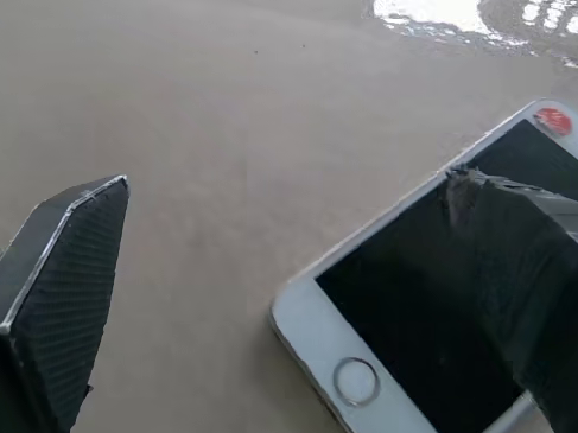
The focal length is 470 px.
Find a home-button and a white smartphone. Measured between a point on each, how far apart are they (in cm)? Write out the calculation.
Home-button: at (356, 380), depth ≈ 11.3 cm
White smartphone: at (372, 320), depth ≈ 11.9 cm
Difference in the image plane ≈ 1.4 cm
Depth difference = 11.9 - 11.3 = 0.6 cm
Total distance = sqrt(difference in the image plane^2 + depth difference^2) = sqrt(1.4^2 + 0.6^2) = 1.5 cm
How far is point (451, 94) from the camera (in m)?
0.171
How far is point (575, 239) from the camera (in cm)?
6.4
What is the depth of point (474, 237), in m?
0.092
